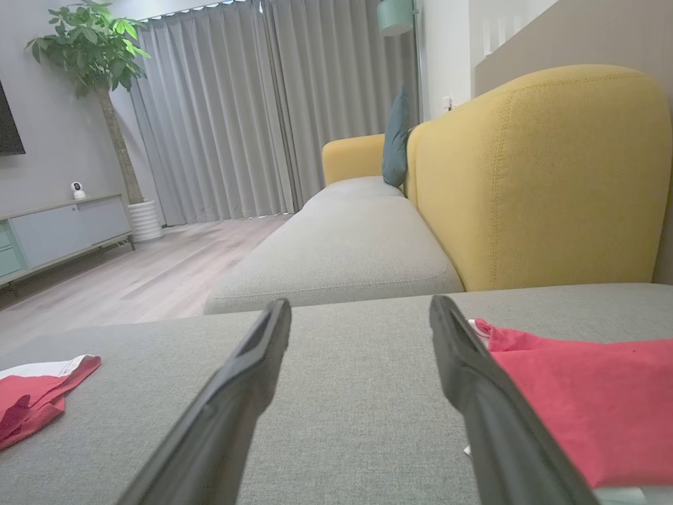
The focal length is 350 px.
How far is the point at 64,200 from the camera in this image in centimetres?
289.4

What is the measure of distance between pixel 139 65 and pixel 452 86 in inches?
113.09

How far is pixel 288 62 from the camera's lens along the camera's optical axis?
3614 mm

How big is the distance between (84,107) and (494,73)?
3.409 m

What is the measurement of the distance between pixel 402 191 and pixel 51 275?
2.629 m

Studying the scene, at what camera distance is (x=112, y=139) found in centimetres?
339.3

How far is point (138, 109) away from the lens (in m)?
3.820

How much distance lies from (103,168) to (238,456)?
397.6cm

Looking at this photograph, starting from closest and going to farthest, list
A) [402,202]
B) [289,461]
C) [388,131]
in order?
1. [289,461]
2. [402,202]
3. [388,131]

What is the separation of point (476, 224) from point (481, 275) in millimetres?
96

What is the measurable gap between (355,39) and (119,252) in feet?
9.704

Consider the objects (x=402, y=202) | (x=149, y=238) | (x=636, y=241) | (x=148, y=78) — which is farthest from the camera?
(x=148, y=78)

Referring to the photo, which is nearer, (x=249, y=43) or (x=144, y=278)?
(x=144, y=278)

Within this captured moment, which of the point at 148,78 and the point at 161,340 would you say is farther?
the point at 148,78

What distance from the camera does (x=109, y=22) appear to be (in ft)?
9.872

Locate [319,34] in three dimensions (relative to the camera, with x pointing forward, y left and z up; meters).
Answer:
(3.510, 0.161, 2.111)

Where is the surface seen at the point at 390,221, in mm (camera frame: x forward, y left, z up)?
(1087, -169, 94)

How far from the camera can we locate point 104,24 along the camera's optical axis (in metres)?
2.989

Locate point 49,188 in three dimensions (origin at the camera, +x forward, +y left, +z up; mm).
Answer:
(2770, 2209, 492)

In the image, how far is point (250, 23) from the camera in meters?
3.547

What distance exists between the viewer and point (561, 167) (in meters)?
0.529

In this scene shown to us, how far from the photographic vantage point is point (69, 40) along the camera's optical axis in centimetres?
285.5

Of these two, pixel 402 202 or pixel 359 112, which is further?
pixel 359 112
